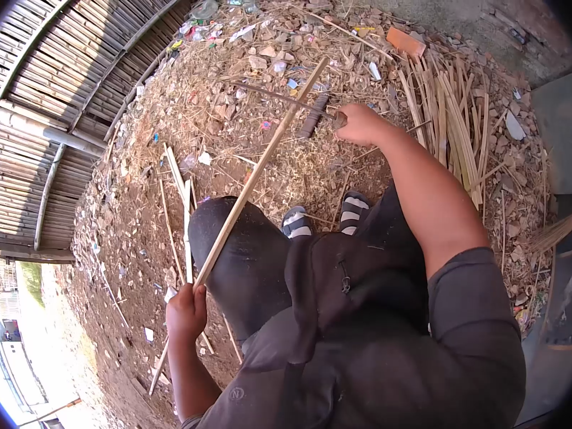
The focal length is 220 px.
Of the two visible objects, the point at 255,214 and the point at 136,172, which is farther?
the point at 136,172

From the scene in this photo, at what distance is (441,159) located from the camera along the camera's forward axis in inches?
24.36

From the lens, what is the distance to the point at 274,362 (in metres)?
0.25

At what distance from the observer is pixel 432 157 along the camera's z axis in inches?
10.54

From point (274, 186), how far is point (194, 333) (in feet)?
1.99

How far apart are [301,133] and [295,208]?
0.998 feet

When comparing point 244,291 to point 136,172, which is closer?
point 244,291

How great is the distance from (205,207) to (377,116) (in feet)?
1.24

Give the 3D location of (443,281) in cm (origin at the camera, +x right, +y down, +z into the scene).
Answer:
(19.1, 8.1, 20.6)

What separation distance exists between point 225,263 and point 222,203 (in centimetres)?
12.0

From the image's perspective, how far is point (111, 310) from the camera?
3.278ft

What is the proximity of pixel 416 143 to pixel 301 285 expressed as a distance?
27.3 cm

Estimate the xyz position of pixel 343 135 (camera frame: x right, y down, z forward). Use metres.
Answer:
(0.112, -0.153, 0.395)

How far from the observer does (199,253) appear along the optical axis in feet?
1.34

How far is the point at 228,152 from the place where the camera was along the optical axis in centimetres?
89.5

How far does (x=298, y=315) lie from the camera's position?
0.773 ft

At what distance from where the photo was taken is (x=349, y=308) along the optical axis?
0.23 metres

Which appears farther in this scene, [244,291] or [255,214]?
[255,214]

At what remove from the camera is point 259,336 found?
35.4 centimetres

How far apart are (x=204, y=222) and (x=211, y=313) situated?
606 millimetres

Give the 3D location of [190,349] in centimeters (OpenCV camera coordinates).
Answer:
(-18.1, 26.1, 33.6)
